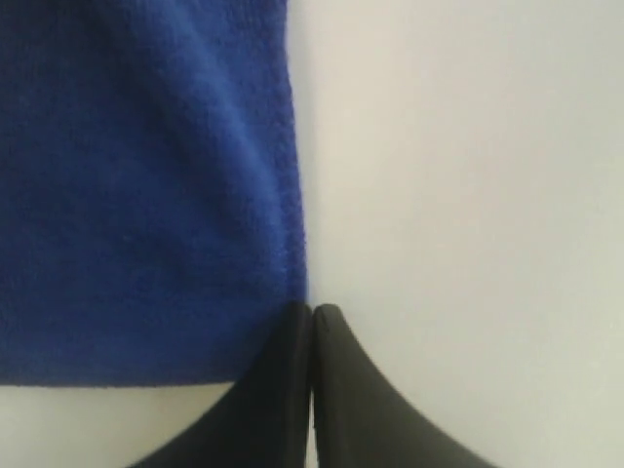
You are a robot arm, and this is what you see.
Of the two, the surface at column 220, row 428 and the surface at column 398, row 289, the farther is the surface at column 398, row 289.
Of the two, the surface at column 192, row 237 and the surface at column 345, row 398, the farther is the surface at column 192, row 237.
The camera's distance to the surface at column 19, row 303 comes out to eleven centimetres.
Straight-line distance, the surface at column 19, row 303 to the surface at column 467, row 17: twelve centimetres.
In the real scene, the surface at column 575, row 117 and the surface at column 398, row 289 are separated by six centimetres, point to point.
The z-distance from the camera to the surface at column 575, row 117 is twelve centimetres.
